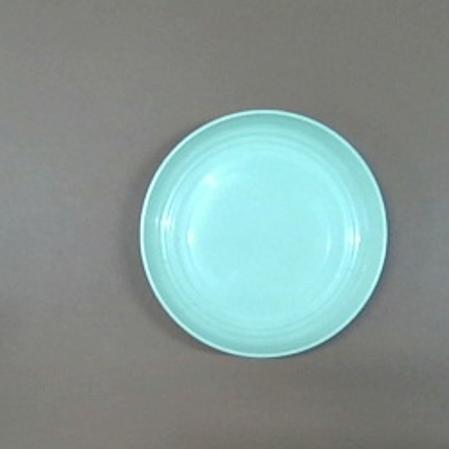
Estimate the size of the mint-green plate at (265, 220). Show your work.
True size ~ 19.8 cm
Edge pixels: (264, 110), (264, 356)
Size in pixels = 356 - 110 = 246 px
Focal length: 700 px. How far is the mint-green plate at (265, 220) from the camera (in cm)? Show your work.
Distance from the camera = focal length * true size / size in pixels = 700 * 19.8 / 246 = 56.3 cm
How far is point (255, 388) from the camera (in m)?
0.592
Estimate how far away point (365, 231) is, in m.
0.570
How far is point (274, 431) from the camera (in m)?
0.593
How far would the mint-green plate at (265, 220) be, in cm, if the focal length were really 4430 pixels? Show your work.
Distance from the camera = focal length * true size / size in pixels = 4430 * 19.8 / 246 = 356.6 cm
